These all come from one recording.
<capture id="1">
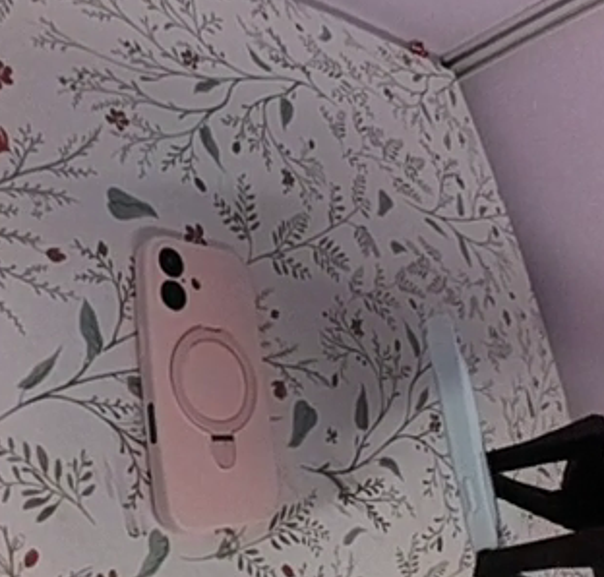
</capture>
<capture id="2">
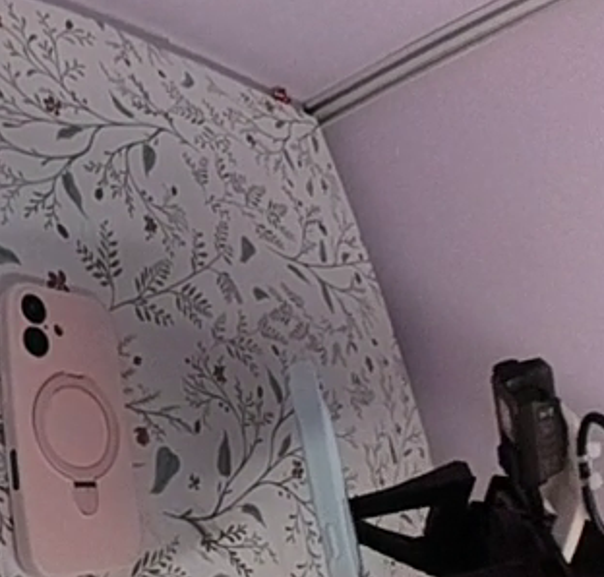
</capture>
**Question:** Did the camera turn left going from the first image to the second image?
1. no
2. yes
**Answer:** 1

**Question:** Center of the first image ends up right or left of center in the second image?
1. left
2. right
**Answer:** 1

